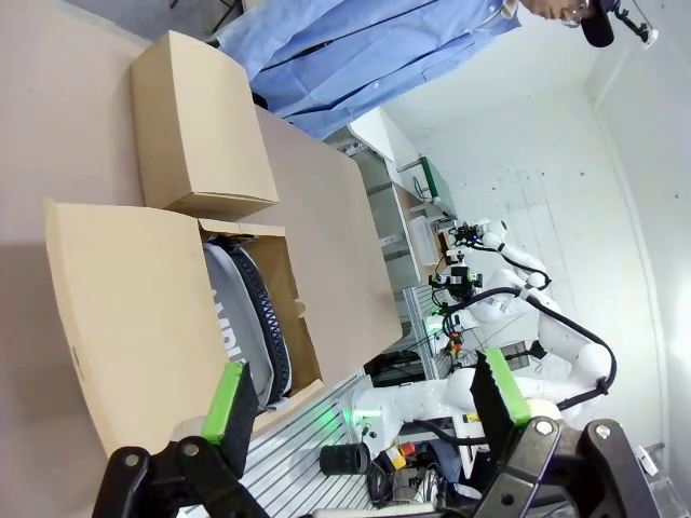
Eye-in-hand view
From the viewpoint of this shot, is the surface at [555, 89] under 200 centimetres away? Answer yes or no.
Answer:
no
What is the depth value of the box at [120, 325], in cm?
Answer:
approx. 26.7 centimetres
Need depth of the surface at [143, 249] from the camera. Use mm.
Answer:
approx. 317 millimetres
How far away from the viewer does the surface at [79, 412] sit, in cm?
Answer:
approx. 29.9 centimetres
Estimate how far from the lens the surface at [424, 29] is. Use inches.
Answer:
approx. 27.7 inches
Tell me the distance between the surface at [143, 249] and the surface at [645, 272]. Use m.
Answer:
approx. 3.662 metres
